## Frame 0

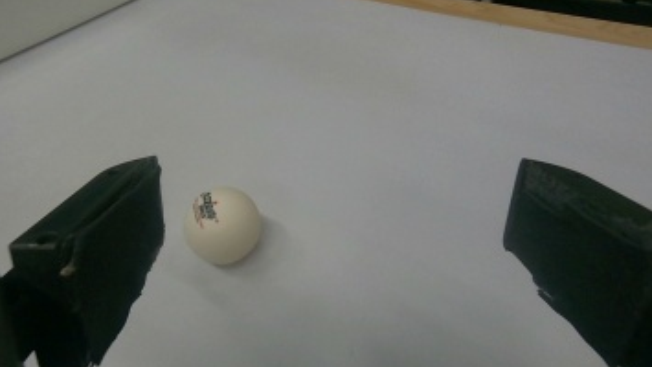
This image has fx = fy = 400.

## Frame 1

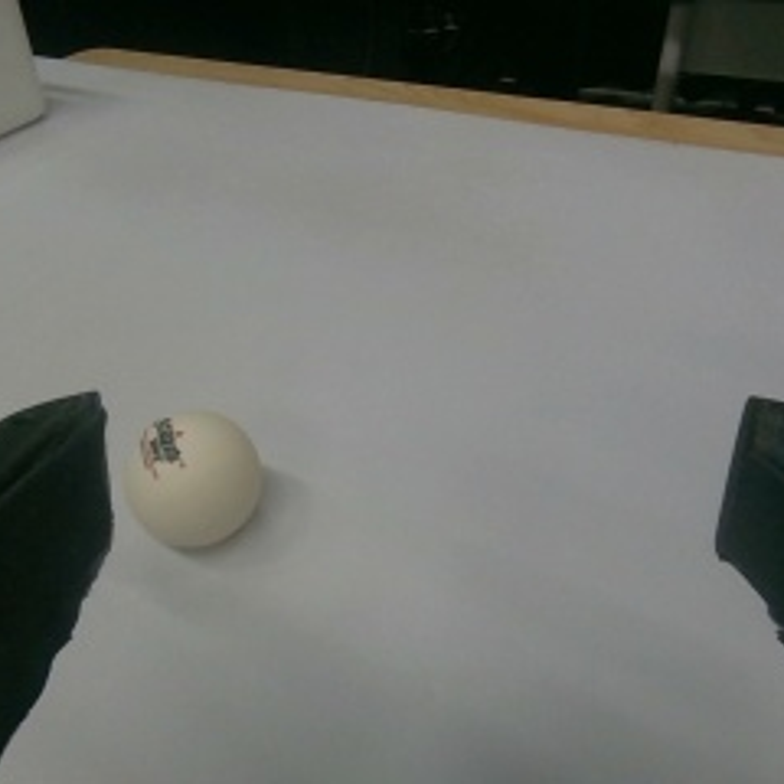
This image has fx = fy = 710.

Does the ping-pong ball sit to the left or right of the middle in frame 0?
left
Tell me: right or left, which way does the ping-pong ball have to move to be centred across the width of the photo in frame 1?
right
